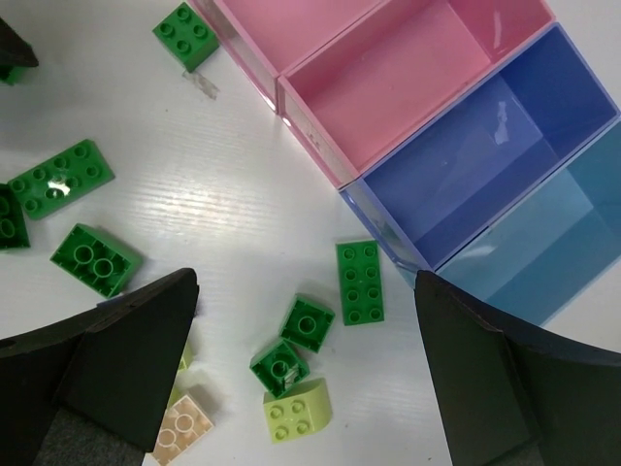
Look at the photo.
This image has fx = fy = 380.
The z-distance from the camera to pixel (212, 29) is 274 mm.
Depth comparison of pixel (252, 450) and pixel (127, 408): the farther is pixel (252, 450).
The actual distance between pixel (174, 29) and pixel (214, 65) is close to 36 mm.
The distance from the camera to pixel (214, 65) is 286 mm.
